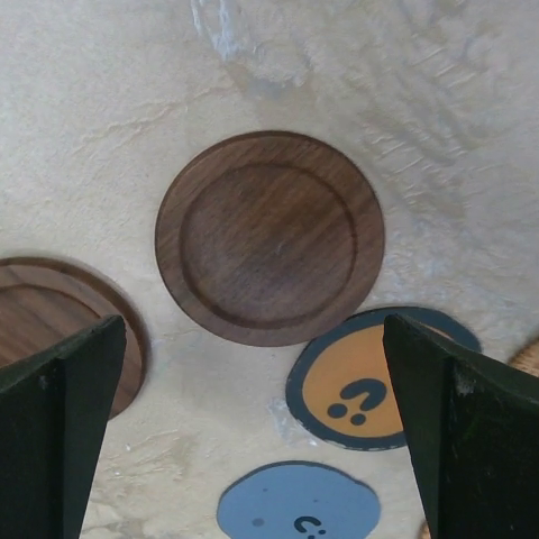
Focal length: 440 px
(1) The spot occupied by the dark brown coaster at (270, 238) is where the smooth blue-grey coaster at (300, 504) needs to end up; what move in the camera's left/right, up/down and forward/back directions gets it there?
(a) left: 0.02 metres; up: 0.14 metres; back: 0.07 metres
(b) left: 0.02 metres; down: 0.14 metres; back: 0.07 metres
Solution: a
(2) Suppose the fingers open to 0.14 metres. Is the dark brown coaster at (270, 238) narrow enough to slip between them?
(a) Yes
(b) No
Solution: a
